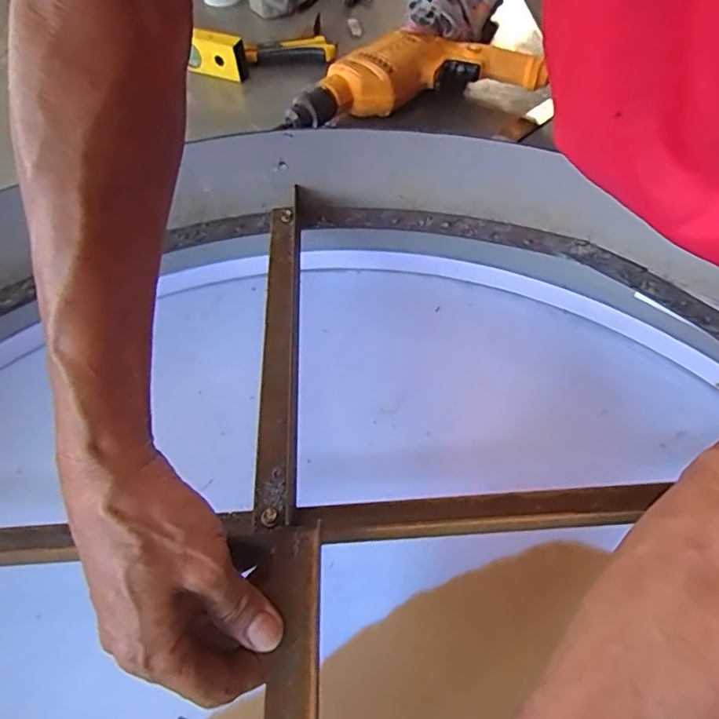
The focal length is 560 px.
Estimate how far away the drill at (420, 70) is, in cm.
68.5
